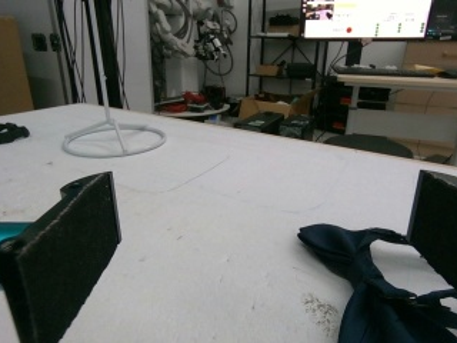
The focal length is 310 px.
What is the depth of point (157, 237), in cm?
22.8
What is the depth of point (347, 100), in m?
2.545
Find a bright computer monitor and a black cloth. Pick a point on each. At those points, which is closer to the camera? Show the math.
Bright computer monitor: pixel (336, 19), depth ≈ 153.3 cm
Black cloth: pixel (389, 315), depth ≈ 14.9 cm
Comparison: 14.9 < 153.3
Closer to the camera: black cloth
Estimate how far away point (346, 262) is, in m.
0.191
